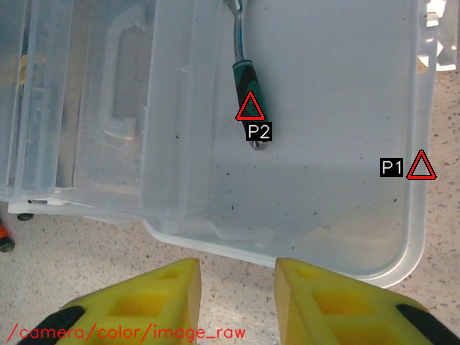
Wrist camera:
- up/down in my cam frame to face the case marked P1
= up
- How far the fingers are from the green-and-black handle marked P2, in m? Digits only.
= 0.145
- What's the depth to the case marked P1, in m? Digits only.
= 0.123
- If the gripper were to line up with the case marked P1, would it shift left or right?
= right
